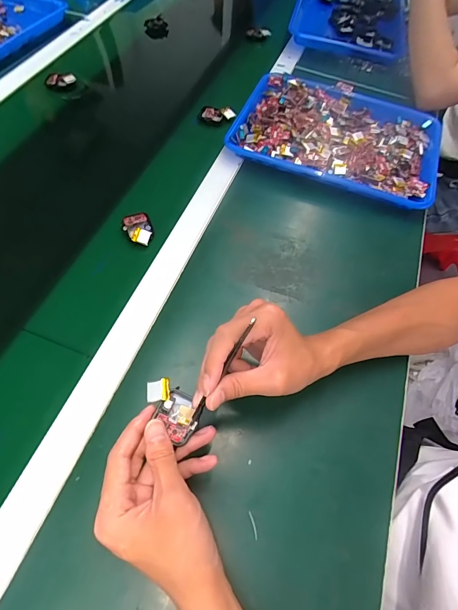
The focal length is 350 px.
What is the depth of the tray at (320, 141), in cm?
60.2
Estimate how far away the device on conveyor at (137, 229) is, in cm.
48.5
